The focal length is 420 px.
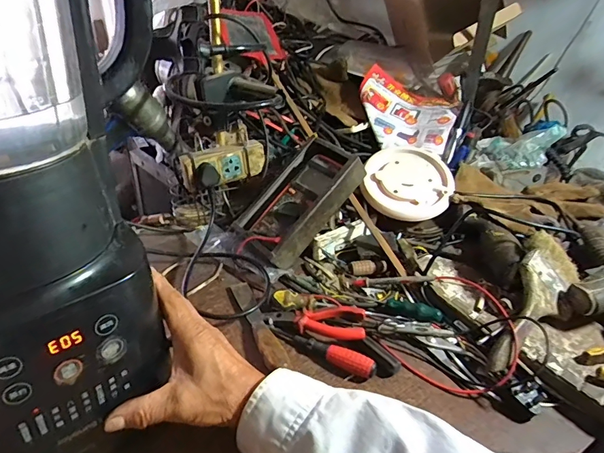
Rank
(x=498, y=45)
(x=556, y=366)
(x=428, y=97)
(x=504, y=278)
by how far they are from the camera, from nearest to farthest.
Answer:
(x=556, y=366)
(x=504, y=278)
(x=428, y=97)
(x=498, y=45)

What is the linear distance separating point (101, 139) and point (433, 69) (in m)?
0.795

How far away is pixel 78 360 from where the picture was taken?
1.007 feet

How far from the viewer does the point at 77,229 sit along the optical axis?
290 mm

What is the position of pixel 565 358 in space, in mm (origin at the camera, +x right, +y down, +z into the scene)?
(305, 152, 481)

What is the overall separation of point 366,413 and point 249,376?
0.108 m

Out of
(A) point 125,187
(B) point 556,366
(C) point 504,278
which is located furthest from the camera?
(A) point 125,187

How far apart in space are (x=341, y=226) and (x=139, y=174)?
0.734m

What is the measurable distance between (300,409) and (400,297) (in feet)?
0.946

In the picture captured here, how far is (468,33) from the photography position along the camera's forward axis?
2.637 feet

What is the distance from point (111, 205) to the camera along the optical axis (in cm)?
34.0

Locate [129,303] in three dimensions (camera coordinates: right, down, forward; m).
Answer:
(-0.138, 0.061, 0.333)

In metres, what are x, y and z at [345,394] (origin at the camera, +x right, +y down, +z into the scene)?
(0.038, 0.144, 0.357)

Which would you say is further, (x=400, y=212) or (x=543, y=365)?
(x=400, y=212)

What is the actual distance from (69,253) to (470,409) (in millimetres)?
421

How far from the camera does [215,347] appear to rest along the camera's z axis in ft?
1.230

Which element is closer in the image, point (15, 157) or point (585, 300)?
point (15, 157)

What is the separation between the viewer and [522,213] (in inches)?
25.35

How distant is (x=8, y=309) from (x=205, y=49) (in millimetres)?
347

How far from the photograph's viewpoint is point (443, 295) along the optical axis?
0.572 m

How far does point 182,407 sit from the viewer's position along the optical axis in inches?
13.59

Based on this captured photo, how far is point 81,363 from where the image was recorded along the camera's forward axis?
1.015 feet
